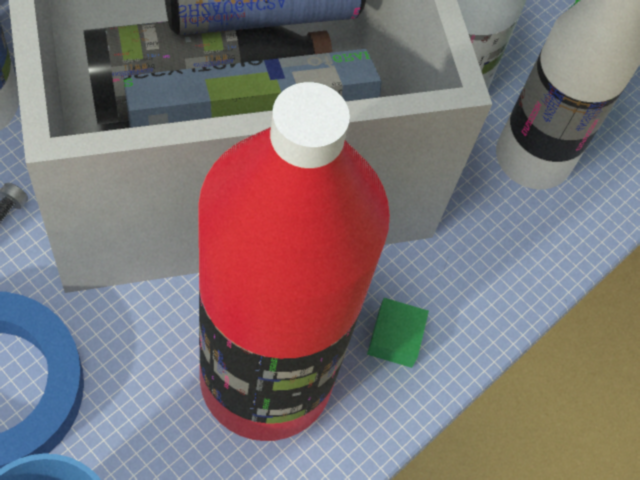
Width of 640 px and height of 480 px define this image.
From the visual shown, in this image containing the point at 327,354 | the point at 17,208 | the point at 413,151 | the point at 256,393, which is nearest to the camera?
the point at 327,354

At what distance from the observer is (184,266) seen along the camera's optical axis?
0.69 meters

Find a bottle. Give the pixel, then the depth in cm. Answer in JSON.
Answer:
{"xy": [285, 265], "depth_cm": 43.6}

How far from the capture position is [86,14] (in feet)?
2.58

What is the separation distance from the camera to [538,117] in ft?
2.27

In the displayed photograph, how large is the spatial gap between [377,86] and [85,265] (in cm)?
22.2

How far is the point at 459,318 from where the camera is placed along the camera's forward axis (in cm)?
70.5

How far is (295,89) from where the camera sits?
0.40 meters

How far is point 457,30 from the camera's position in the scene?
1.976 feet

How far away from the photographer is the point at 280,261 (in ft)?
1.43

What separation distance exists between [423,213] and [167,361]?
19.8 cm

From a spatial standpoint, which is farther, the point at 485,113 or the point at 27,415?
the point at 27,415

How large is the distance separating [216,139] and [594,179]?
34.2 cm

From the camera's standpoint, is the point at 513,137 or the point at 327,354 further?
the point at 513,137

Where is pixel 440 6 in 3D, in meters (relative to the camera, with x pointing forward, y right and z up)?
(0.609, 0.072, 0.140)

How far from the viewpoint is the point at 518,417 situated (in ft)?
5.02

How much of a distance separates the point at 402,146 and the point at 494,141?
0.633 ft

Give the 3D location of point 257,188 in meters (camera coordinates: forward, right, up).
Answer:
(0.422, -0.026, 0.021)
